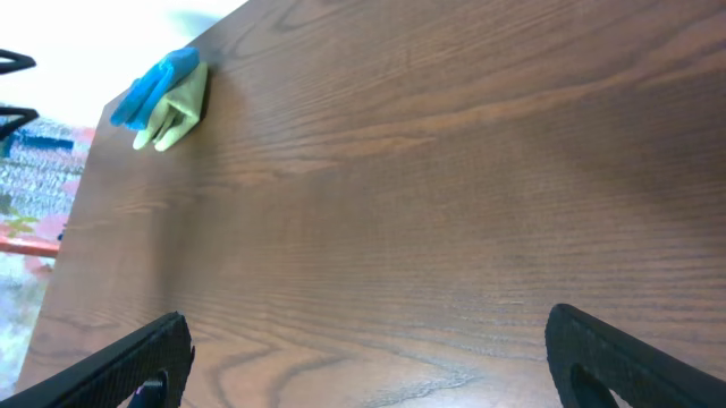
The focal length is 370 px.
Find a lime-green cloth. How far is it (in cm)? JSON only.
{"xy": [175, 113], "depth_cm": 57.2}
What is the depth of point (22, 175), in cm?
103.6
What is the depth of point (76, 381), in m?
0.061
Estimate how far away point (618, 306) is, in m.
0.203
